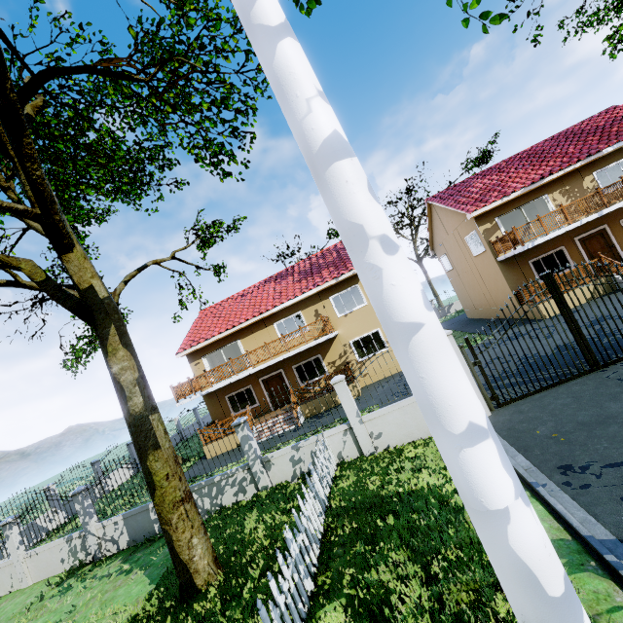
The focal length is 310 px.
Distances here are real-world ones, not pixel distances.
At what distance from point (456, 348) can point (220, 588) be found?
7.56 meters

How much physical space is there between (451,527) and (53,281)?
948cm

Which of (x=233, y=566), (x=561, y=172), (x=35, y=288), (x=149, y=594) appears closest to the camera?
(x=233, y=566)

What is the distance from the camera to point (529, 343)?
1314cm

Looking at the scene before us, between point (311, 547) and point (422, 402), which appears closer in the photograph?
point (422, 402)

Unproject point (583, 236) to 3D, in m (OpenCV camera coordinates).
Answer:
(15.09, -4.19, 17.28)

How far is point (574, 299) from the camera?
15.6 meters

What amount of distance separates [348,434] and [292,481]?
7.48 ft

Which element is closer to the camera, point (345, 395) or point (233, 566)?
point (233, 566)

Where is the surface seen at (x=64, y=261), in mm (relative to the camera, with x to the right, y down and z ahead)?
(-5561, -1130, 7020)

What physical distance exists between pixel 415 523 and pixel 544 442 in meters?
3.20

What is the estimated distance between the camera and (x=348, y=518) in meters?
6.36

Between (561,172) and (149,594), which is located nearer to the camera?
(149,594)

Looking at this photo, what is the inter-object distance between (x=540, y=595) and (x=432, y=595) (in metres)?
4.03

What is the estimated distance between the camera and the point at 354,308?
63.5 ft

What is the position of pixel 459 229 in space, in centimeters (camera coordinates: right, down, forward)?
(992, -550, 2081)

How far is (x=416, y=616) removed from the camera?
12.7ft

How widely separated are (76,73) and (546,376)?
13864 mm

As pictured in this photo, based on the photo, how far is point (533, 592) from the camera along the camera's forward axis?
3.96 ft

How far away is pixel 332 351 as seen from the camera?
1953 centimetres

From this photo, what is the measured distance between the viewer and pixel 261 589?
211 inches

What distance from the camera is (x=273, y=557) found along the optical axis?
6082mm

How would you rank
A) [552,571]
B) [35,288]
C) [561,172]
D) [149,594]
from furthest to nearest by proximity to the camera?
[35,288] > [561,172] > [149,594] > [552,571]
